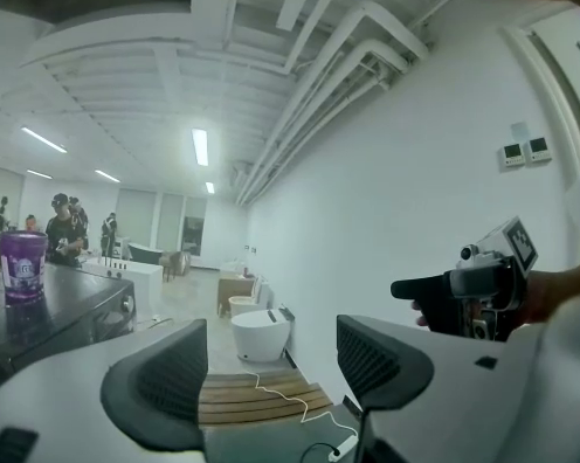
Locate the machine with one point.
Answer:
(45, 320)

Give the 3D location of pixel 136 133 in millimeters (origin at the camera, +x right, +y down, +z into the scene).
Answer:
(-2462, -1635, 2044)

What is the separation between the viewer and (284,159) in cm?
242.1

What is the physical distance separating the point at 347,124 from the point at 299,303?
178.3 centimetres

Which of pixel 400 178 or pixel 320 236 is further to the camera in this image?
pixel 320 236

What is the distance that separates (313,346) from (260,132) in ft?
8.652

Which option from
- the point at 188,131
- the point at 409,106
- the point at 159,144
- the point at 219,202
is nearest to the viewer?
the point at 409,106

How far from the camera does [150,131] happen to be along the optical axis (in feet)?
6.741

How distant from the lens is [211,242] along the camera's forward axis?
454.1 centimetres

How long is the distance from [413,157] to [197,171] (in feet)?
13.589

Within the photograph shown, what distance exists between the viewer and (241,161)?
10.523ft

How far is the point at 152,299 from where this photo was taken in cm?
235.9

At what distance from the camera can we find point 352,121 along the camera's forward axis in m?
1.329

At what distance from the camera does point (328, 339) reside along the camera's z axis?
1.274 m

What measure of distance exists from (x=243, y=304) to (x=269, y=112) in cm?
257.2

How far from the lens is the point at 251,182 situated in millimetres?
3503

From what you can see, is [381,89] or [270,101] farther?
[270,101]

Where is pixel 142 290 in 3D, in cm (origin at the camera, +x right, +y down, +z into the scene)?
(-238.9, 97.2, 222.1)
